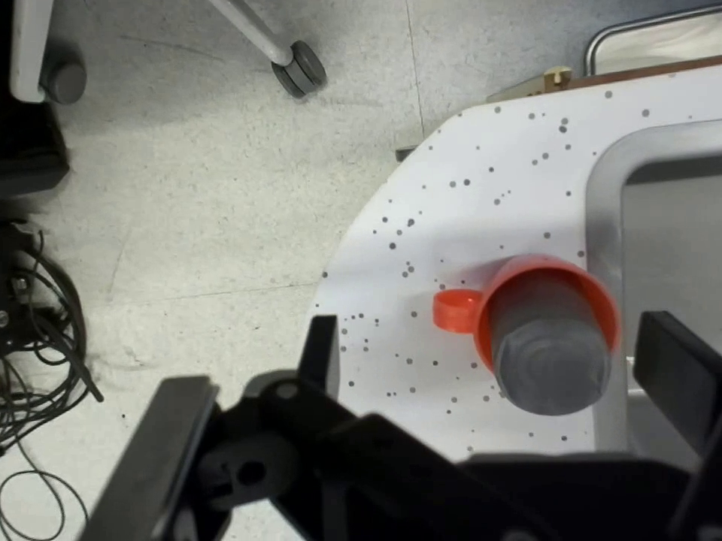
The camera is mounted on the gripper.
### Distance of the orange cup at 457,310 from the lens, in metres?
0.239 m

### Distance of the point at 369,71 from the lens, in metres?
0.773 m

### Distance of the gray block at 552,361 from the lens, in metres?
0.192 m

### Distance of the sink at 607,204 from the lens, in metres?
0.241 m

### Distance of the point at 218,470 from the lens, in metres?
0.110 m

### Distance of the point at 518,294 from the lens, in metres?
0.215 m

